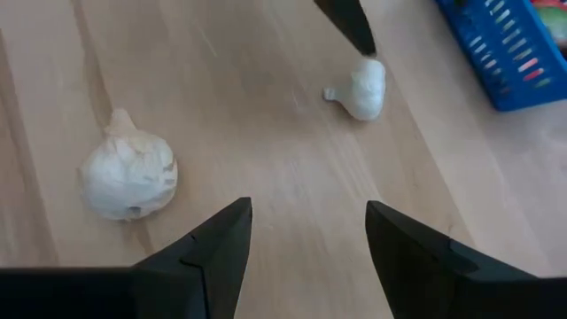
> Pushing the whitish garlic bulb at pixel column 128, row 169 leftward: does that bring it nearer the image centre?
no
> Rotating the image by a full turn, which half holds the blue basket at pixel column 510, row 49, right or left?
right
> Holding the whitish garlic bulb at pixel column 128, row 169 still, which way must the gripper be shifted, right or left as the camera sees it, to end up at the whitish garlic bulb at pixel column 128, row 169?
left
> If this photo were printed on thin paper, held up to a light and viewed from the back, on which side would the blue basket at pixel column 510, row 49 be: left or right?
left
